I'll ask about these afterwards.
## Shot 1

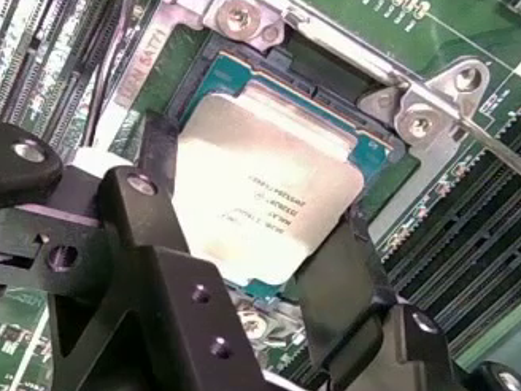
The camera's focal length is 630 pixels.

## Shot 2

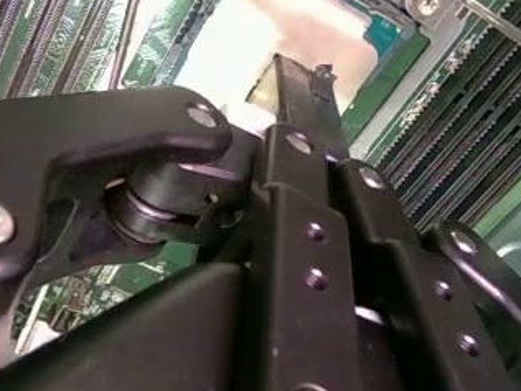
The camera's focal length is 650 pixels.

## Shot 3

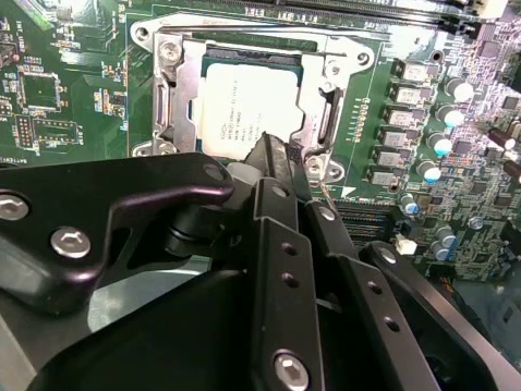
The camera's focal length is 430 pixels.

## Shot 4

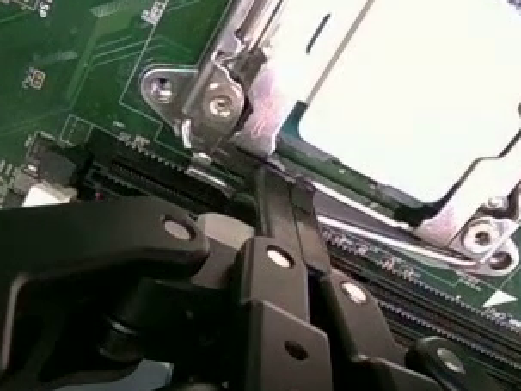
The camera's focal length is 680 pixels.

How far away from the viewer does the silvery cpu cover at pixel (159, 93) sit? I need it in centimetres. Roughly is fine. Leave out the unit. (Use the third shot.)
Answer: 18
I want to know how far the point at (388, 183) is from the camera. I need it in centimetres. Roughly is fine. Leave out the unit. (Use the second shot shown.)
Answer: 13
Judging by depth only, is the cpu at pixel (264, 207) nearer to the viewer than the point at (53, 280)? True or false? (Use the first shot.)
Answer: False
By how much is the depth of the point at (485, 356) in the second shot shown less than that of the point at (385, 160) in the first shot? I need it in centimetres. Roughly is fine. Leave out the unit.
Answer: 6
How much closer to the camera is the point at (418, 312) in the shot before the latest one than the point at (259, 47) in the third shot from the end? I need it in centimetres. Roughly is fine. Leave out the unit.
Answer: 6
